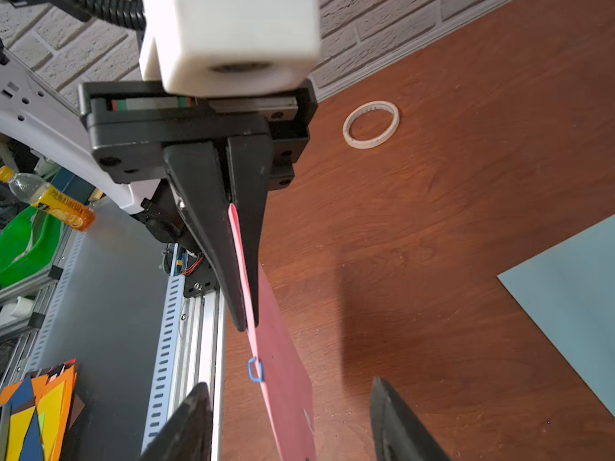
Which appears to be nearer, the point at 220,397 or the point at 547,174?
the point at 547,174

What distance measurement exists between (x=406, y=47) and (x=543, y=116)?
0.289 m

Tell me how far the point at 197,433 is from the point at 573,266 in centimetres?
35.9

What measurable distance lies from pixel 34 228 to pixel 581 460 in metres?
1.336

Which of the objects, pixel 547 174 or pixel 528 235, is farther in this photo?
pixel 547 174

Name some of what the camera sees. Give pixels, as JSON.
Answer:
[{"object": "white tape ring", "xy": [371, 123]}, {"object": "blue paperclip", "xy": [255, 369]}]

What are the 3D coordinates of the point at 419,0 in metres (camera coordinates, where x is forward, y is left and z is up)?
(0.553, -0.205, 0.397)

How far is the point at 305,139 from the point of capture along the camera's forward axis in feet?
0.532

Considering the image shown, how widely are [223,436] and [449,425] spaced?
10.07 inches

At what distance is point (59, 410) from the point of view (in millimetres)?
444

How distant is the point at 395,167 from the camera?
1.418 feet

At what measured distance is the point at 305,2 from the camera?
59 mm

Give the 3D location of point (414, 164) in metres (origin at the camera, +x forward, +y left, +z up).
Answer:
(0.420, -0.150, 0.087)

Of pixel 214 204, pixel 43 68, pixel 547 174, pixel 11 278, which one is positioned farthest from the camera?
pixel 11 278

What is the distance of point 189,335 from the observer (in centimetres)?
44.1

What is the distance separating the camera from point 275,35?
2.29 inches

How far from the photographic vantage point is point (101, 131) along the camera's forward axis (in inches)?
4.51

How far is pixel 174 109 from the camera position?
0.412 feet
